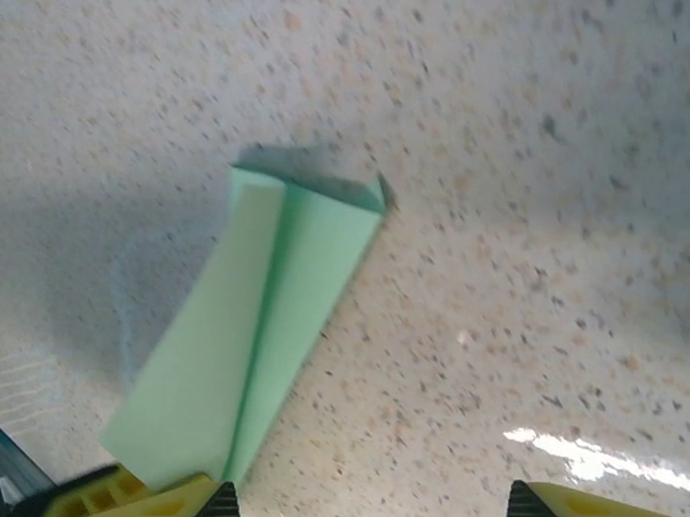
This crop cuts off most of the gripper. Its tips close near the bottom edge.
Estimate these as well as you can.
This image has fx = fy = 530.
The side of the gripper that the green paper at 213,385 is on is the left.
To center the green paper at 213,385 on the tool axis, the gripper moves 6.2 centimetres to the left and 4.4 centimetres down.
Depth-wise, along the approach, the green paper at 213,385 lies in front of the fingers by 10.4 centimetres.
